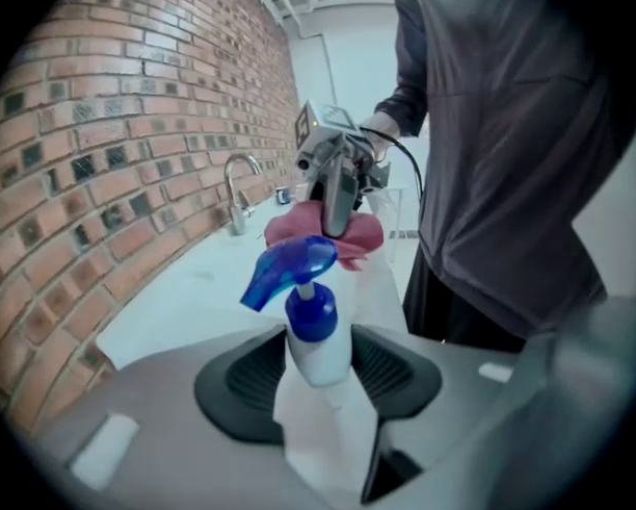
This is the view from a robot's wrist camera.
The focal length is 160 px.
Camera distance of the spot at x=333, y=219?
=> ~16.7 centimeters.
Estimate how far from the lens the spot at x=236, y=121 is.
=> ~48.7 centimeters.
Find the depth of the spot at x=192, y=262.
=> ~35.2 centimeters.
